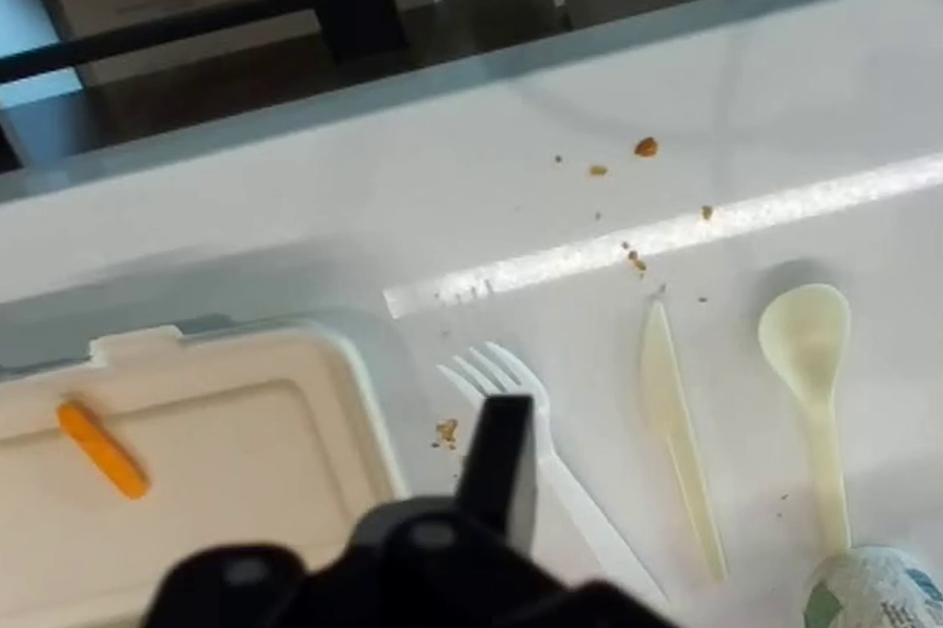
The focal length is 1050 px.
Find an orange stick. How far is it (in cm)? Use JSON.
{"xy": [77, 420], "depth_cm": 38.8}
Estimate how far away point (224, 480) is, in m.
0.410
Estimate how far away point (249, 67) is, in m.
0.479
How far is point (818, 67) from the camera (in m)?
0.362
